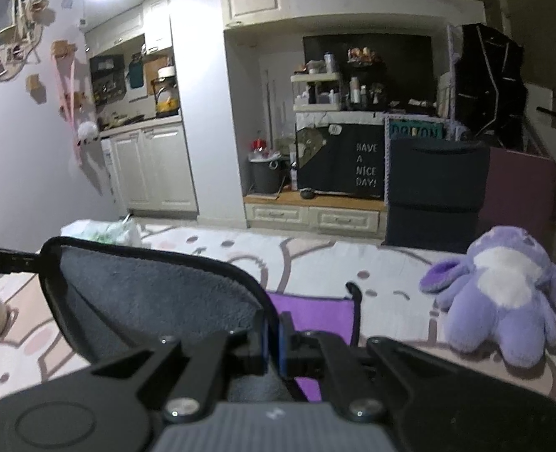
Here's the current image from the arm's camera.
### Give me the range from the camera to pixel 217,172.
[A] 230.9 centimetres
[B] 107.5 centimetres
[A] 230.9 centimetres

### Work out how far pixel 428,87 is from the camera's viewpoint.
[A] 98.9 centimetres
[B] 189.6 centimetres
[B] 189.6 centimetres

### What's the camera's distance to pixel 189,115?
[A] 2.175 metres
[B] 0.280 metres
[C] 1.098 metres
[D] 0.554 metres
[A] 2.175 metres

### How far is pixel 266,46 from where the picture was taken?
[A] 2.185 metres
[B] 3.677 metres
[A] 2.185 metres

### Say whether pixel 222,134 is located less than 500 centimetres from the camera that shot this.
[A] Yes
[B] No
[A] Yes

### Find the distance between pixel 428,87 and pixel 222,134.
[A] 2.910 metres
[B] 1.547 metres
[B] 1.547 metres

